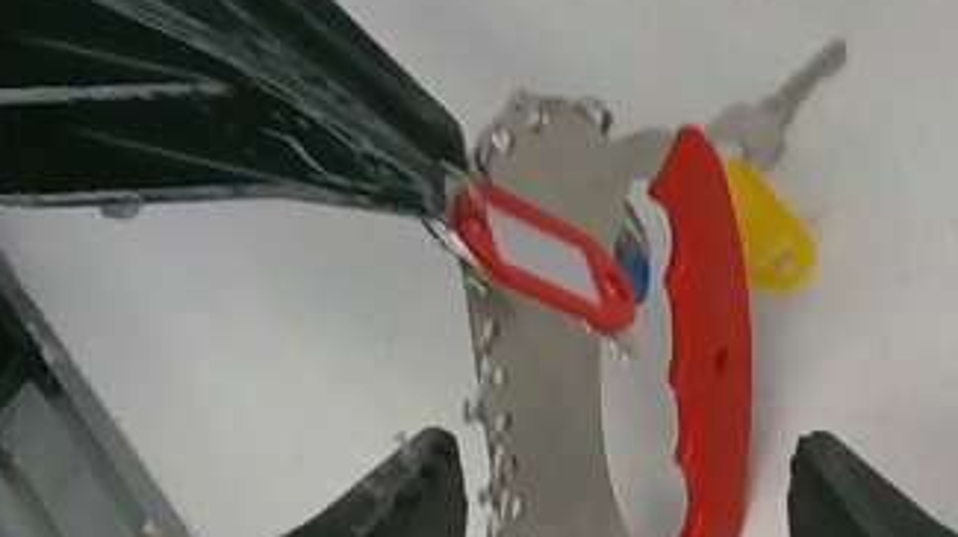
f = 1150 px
After the wrist spins the camera half a turn around its viewing axis, where would the red-tagged key at pixel (532, 252) be relative to the yellow tag at pixel (782, 252): right or left?
1: right
2: left
Answer:
1: right
If the red-tagged key at pixel (532, 252) started tipping sideways toward the yellow tag at pixel (782, 252), which side of the red-tagged key at pixel (532, 252), left or right as the camera sees it, would need a brace?
1: right
2: left
Answer:
1: right
Which of the red-tagged key at pixel (532, 252) or the yellow tag at pixel (782, 252) would a ball rolled straight from the camera at constant speed take longer to hit, if aimed at each in turn?
1: the red-tagged key
2: the yellow tag
Answer:
2: the yellow tag
